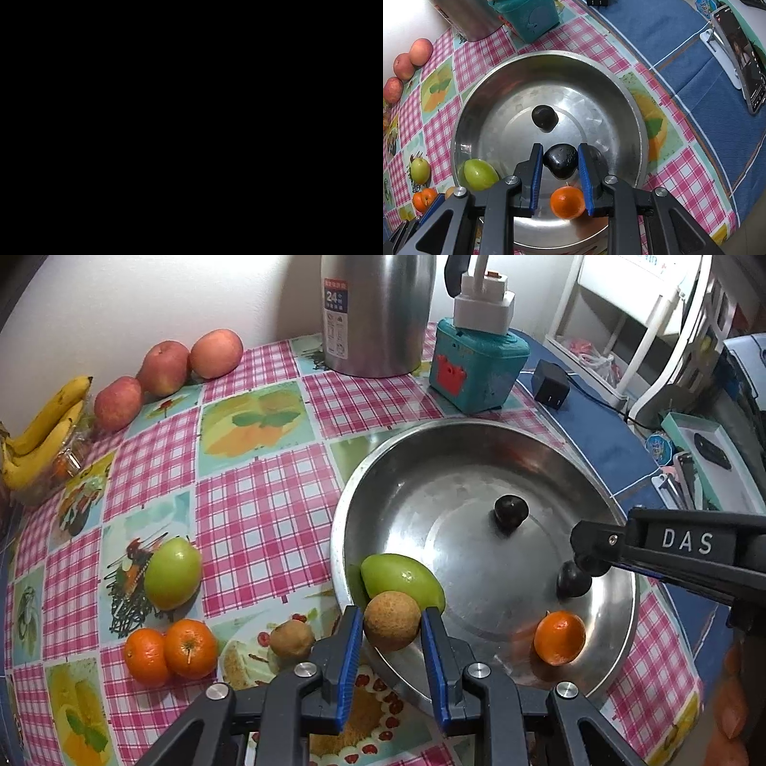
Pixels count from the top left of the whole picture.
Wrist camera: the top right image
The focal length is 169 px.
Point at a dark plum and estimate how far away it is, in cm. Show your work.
Location: (560, 161)
Edge pixels: (549, 171), (576, 148)
Size in pixels = √((576 - 549)² + (171 - 148)²) = 35 px
Physical size ≈ 2.4 cm
Depth = focal length · physical size / size in pixels = 169 · 2.4 / 35 = 11.6 cm
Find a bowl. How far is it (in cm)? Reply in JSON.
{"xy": [548, 56], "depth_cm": 20.0}
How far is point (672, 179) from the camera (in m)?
0.146
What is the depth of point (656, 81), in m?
0.189
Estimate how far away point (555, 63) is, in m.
0.203
